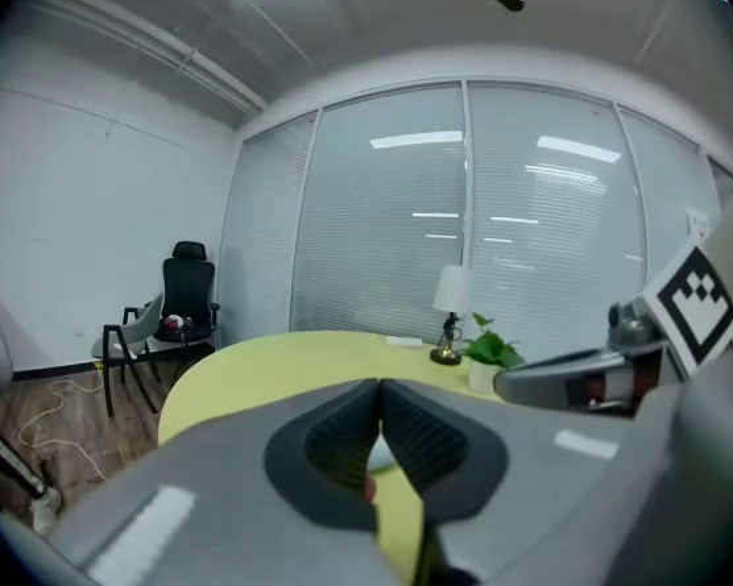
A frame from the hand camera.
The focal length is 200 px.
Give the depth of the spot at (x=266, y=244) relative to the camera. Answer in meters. 1.458
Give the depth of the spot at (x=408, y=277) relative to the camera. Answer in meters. 1.034
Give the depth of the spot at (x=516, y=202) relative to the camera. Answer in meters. 0.797
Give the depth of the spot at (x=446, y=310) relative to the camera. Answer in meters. 0.697
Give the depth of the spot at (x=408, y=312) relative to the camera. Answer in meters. 1.040
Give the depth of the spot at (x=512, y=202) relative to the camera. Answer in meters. 0.805
